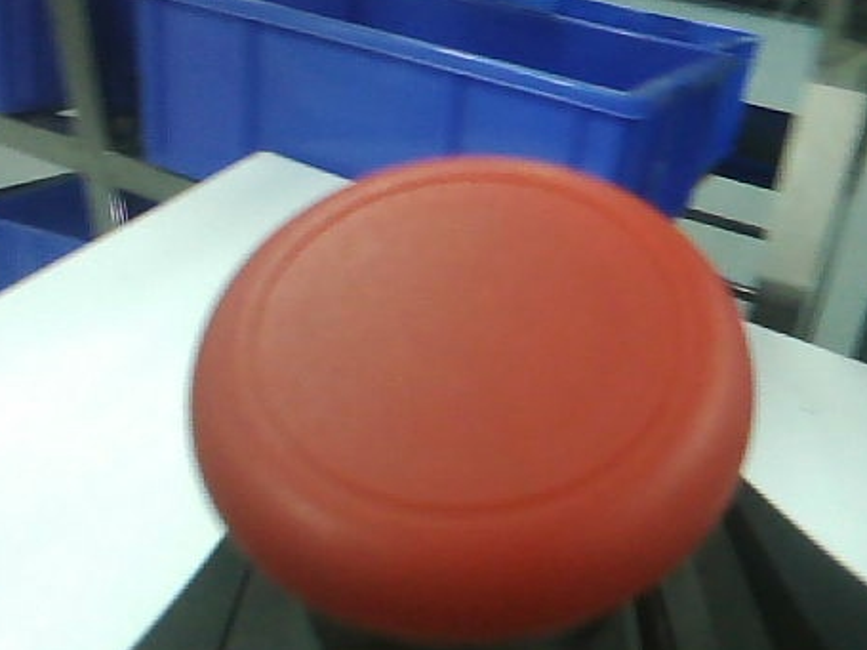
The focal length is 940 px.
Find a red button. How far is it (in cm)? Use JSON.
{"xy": [475, 385], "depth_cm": 7.4}
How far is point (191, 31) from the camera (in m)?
0.786
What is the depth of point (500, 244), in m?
0.082
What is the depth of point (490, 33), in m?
1.023
